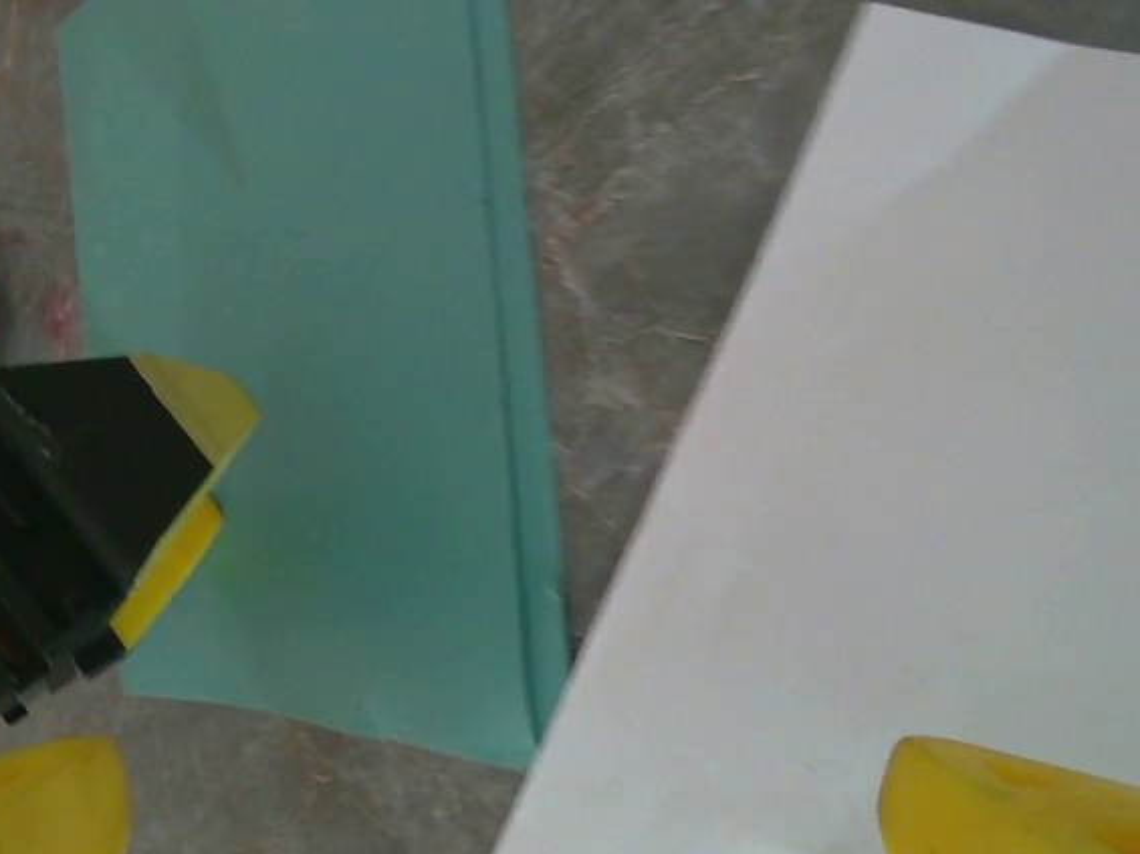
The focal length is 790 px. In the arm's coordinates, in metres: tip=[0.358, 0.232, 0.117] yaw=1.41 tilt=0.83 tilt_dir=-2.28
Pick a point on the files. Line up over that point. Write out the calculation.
Files: pixel (858, 608)
Going straight down, the gripper lands at: (818, 630)
Gap right in the image ≈ 0.007 m
Gap up in the image ≈ 0.005 m
Image right, in the arm's axes = (cos(yaw), sin(yaw)) = (cos(1.41), sin(1.41)) = (0.160, 0.987)
Image up, in the arm's axes = (-sin(yaw), cos(yaw)) = (-0.987, 0.160)
Move = gap right × image right + gap up × image up = 0.007 × (0.160, 0.987) + 0.005 × (-0.987, 0.160) = (-0.004, 0.008) m
Goal = tip + move = (0.358, 0.232) + (-0.004, 0.008) = (0.354, 0.240) m
Distance to move = √((-0.004)² + 0.008²) = 0.009 m
Lined up to begin with (within 0.02 m)? 0.009 < 0.02, so yes
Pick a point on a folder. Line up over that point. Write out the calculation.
Folder: pixel (315, 386)
Going straight down, the gripper lands at: (818, 630)
Gap right in the image ≈ -0.172 m
Gap up in the image ≈ 0.056 m
Image right, in the arm's axes = (cos(yaw), sin(yaw)) = (cos(1.41), sin(1.41)) = (0.160, 0.987)
Image up, in the arm's axes = (-sin(yaw), cos(yaw)) = (-0.987, 0.160)
Move = gap right × image right + gap up × image up = -0.172 × (0.160, 0.987) + 0.056 × (-0.987, 0.160) = (-0.083, -0.161) m
Goal = tip + move = (0.358, 0.232) + (-0.083, -0.161) = (0.275, 0.071) m
Distance to move = √((-0.083)² + (-0.161)²) = 0.181 m
Lined up to begin with (within 0.02 m)? 0.181 ≥ 0.02, so no
